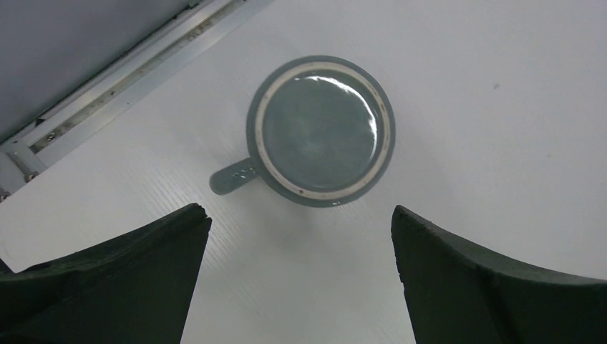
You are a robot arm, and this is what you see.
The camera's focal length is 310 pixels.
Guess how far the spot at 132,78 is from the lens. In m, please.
0.287 m
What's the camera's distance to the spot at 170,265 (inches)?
4.3 in
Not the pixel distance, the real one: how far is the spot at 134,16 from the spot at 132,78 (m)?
0.054 m
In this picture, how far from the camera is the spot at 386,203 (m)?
0.299 m
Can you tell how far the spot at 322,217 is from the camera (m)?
0.292 m
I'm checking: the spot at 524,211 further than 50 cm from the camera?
No
